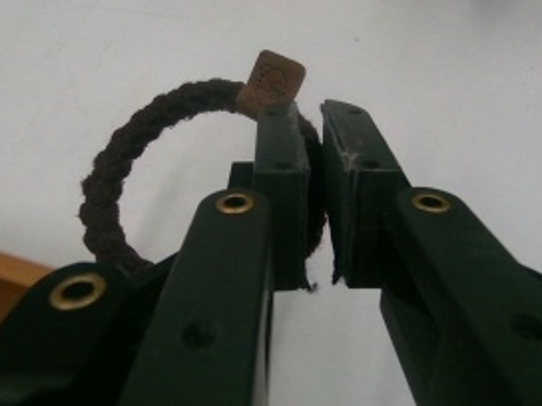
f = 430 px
Looking at the picture, what's the actual width of the small brown tag (inches)?
Answer:
Roughly 0.5 inches
How far away from the viewer does the small brown tag sit (inches)?
Answer:
Roughly 4.3 inches
